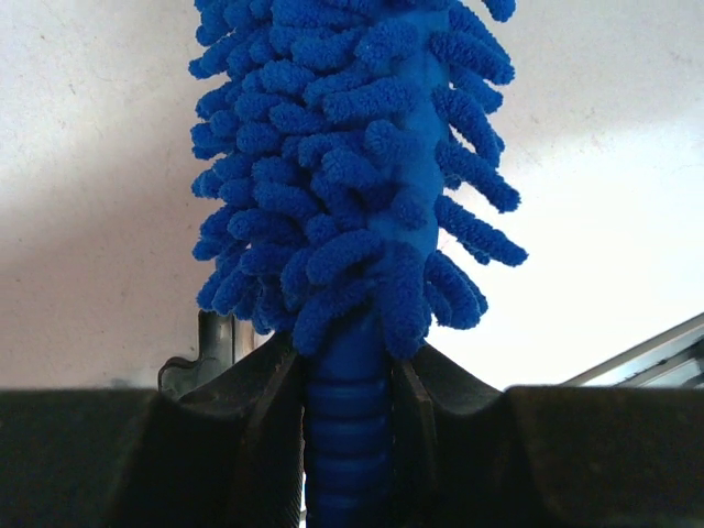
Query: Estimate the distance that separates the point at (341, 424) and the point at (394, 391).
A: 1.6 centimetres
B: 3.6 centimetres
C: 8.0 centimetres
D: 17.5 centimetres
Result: A: 1.6 centimetres
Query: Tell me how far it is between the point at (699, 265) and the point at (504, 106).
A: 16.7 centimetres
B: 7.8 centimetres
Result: A: 16.7 centimetres
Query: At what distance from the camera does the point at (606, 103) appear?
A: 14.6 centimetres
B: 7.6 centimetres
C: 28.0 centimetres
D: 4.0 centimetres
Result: C: 28.0 centimetres
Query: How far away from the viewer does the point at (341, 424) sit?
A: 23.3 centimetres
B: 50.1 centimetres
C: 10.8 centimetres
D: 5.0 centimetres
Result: C: 10.8 centimetres
